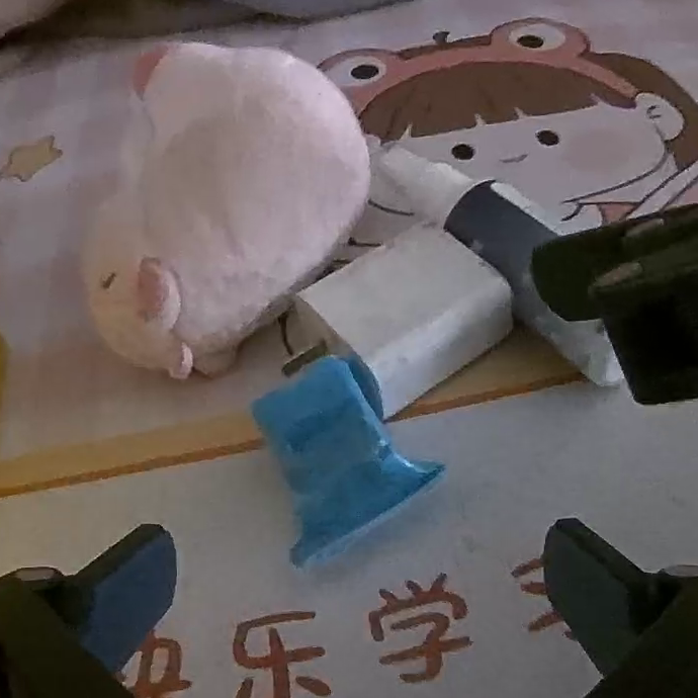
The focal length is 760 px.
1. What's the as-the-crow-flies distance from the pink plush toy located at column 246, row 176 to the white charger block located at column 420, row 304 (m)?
0.063 meters
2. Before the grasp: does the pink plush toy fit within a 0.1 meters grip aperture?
yes
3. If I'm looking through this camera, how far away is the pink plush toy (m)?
0.212 meters
